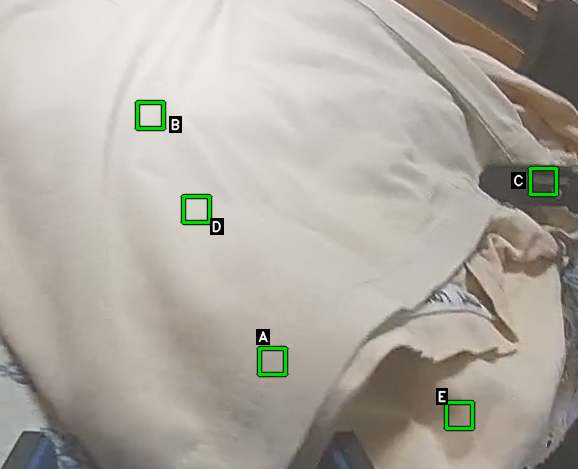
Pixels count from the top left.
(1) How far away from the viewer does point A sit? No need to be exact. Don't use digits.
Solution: five inches
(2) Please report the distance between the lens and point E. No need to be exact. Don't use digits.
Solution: five inches
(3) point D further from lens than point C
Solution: no
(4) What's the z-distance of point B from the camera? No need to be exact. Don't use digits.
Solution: seven inches
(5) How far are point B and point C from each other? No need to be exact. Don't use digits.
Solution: seven inches
